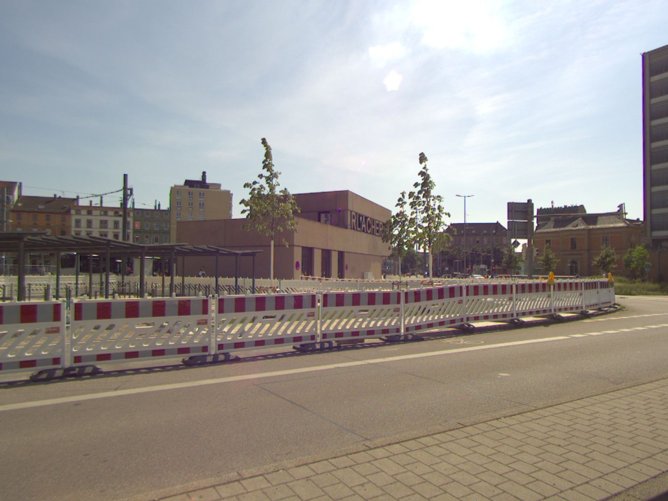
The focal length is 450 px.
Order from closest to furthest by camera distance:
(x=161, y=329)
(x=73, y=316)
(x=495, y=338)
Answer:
(x=73, y=316) → (x=495, y=338) → (x=161, y=329)

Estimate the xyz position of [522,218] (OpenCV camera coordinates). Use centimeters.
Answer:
(1266, -207, 3103)

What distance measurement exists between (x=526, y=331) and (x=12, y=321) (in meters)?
10.1

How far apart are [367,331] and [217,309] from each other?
340 cm

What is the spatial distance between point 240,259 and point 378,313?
49.5 feet

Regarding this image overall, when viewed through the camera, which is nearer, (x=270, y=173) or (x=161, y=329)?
(x=161, y=329)

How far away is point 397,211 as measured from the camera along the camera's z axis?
2348cm

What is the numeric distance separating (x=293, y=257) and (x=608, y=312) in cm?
1640

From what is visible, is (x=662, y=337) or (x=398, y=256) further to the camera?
(x=398, y=256)

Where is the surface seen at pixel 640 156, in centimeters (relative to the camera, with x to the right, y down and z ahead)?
(5222, -1536, 8003)

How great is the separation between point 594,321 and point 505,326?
3.04 m

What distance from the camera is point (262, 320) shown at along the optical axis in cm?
1315

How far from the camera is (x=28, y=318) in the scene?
617 centimetres

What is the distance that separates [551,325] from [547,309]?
6.97ft

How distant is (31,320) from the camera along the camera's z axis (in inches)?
251

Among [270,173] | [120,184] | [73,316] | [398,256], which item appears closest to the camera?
[73,316]

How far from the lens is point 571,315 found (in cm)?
1460

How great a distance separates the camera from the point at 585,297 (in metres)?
16.0

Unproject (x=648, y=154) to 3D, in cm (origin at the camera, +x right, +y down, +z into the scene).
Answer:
(5292, -1556, 7905)

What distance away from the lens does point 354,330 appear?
9389mm

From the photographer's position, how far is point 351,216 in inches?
1450

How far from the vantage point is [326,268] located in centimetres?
3235
